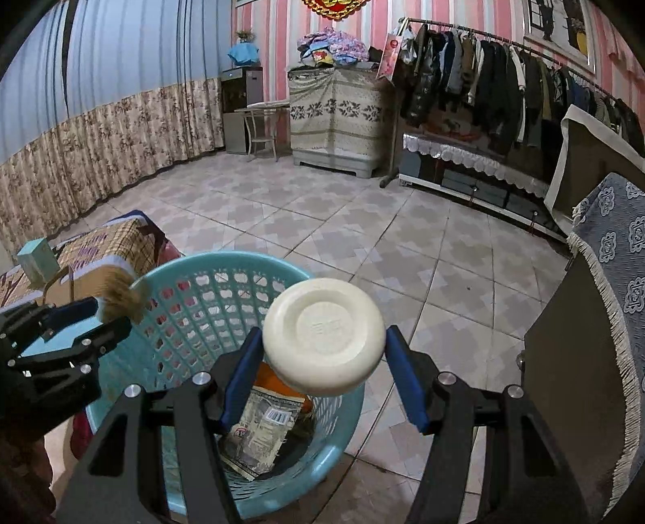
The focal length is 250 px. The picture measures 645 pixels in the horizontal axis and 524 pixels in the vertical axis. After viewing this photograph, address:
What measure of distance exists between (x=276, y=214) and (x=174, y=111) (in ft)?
6.42

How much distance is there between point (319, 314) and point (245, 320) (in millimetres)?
217

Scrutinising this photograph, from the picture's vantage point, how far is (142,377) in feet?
0.66

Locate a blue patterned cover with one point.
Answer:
(618, 262)

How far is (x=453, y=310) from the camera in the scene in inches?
33.11

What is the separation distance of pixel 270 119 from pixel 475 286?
7.833ft

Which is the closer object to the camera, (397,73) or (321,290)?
(321,290)

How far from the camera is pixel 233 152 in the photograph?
8.458ft

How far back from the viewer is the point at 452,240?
121.1 cm

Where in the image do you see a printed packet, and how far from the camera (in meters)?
[261, 428], 0.249 meters

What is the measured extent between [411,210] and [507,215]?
0.81m

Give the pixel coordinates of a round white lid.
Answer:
(324, 334)

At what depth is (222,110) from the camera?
2.35 meters

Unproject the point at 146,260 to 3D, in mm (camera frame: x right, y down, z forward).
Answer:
(-332, -4, 388)

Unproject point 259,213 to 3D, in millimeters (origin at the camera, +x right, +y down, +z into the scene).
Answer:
(-357, -276, 1381)

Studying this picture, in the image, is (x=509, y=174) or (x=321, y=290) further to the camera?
(x=509, y=174)

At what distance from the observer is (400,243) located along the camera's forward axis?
117.4 cm

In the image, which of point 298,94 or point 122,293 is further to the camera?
point 298,94

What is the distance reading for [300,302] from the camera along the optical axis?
11.8 cm

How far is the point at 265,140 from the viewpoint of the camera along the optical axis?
2.26 meters
